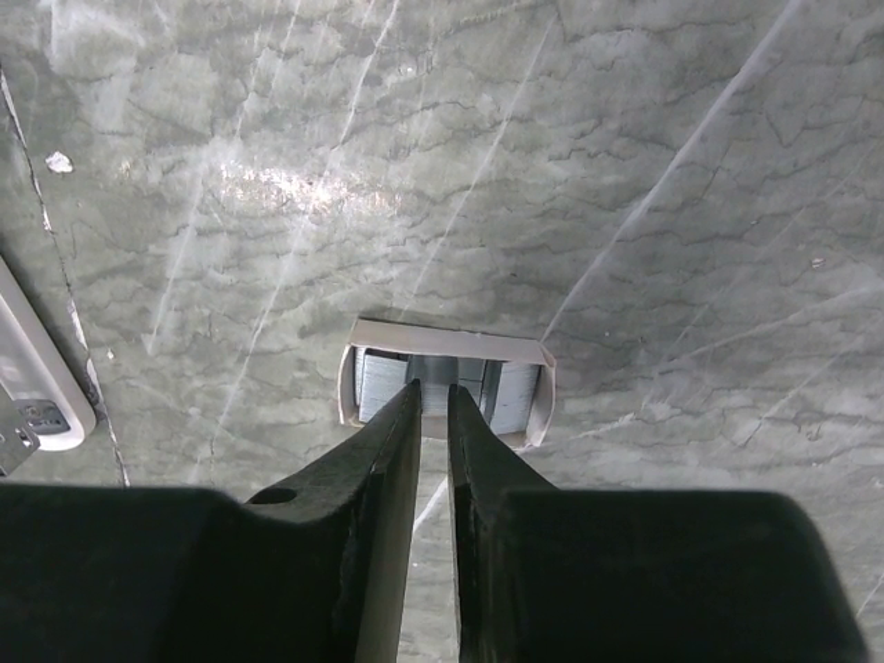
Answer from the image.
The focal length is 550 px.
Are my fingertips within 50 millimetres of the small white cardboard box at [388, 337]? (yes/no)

Yes.

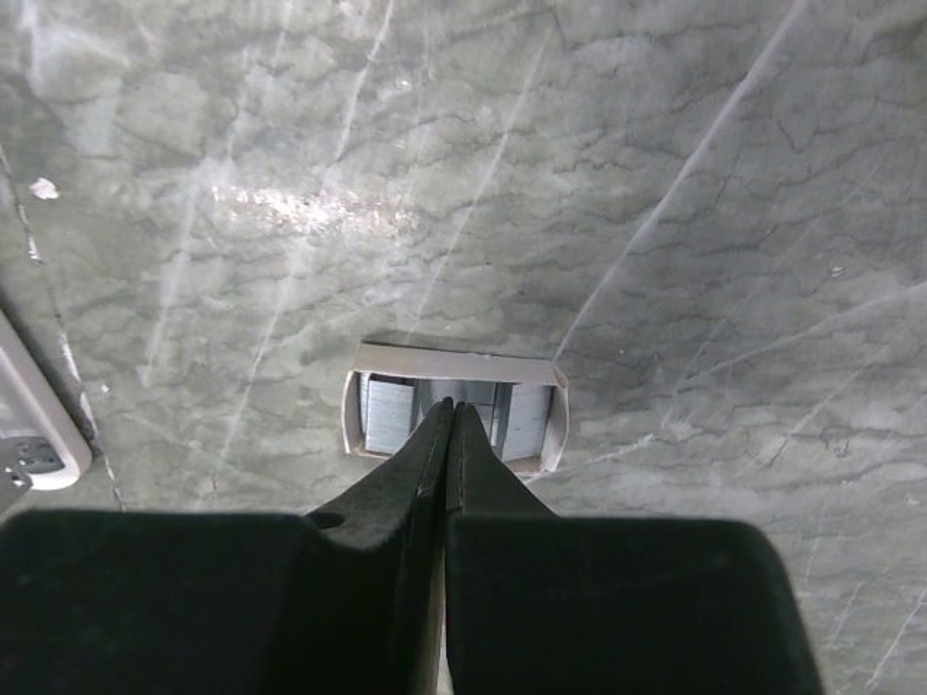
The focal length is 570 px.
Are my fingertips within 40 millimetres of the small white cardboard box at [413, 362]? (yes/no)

Yes.

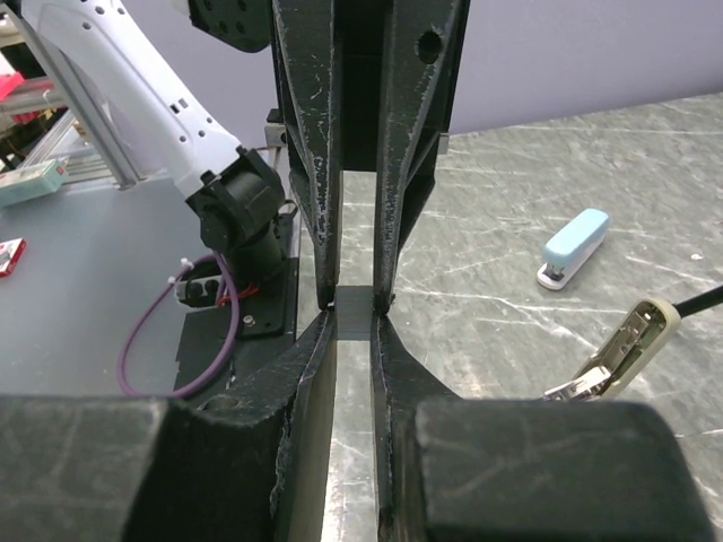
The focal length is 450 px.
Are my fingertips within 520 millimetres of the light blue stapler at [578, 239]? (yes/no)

Yes.

